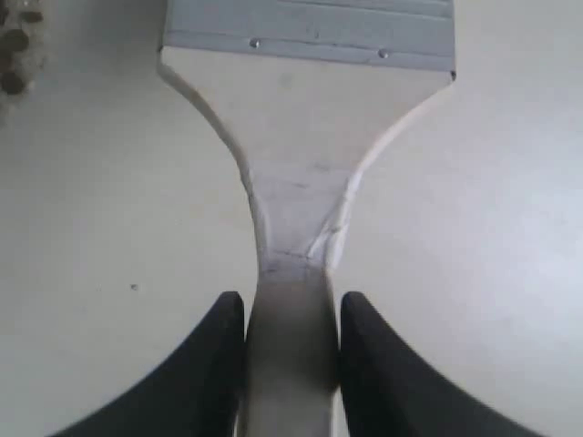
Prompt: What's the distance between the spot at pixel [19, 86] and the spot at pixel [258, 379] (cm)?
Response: 14.2 cm.

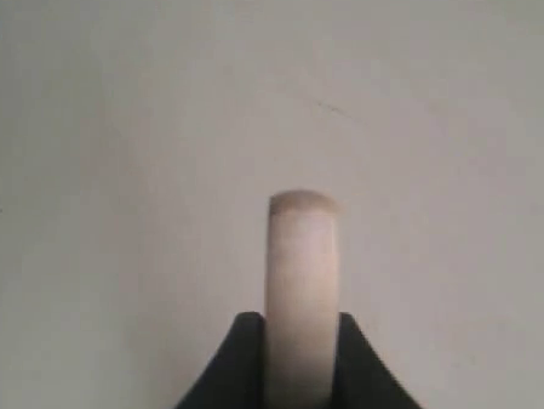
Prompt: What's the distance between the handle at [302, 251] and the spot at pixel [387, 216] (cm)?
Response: 32.0 cm.

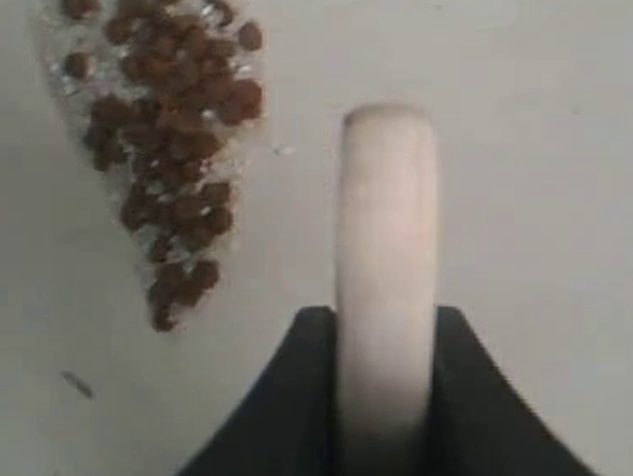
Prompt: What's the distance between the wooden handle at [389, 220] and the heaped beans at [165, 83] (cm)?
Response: 16.9 cm.

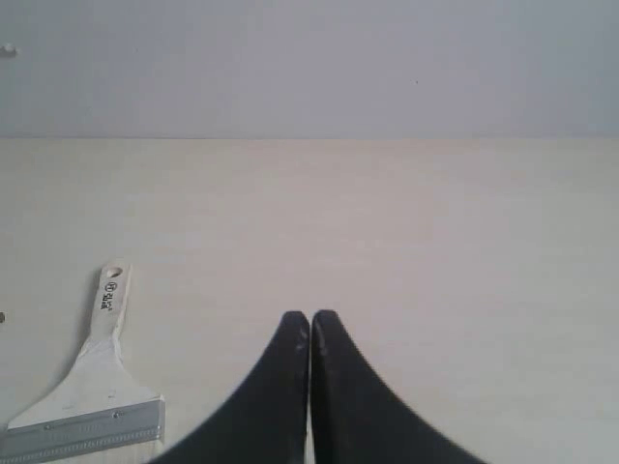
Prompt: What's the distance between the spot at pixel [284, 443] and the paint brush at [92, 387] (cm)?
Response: 31.0 cm.

